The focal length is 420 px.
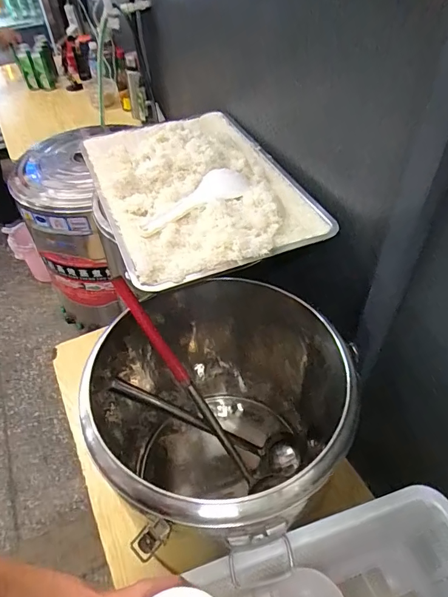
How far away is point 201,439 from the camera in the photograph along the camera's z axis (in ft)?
3.839

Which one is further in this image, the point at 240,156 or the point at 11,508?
the point at 11,508

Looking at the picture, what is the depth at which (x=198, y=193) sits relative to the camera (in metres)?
0.817

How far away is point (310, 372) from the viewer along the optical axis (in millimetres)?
1105

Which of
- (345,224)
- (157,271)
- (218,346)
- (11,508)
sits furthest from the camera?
(11,508)

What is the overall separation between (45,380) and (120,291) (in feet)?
3.939

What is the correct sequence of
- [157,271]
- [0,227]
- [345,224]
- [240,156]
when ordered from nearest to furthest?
[157,271] < [345,224] < [240,156] < [0,227]

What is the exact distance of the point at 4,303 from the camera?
2142mm

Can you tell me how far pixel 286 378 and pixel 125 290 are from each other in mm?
553

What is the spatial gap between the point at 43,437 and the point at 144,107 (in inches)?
57.70

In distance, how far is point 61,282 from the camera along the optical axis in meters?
1.509

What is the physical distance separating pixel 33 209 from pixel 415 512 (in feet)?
4.050

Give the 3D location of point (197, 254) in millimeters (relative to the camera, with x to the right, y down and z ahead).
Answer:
(-47, -78, 735)

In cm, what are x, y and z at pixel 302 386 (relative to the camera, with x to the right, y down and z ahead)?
(21.0, 23.8, 112.1)

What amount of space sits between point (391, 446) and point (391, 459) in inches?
0.99

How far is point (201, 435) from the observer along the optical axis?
1171 mm

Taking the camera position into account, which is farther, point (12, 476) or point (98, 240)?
point (12, 476)

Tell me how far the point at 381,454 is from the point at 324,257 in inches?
16.61

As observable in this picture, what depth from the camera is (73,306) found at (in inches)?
66.68

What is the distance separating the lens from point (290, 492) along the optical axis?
56.6 cm

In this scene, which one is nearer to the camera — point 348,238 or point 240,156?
point 348,238

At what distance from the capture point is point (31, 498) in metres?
1.451

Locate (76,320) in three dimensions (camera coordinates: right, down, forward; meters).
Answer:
(-0.618, 0.093, 1.741)
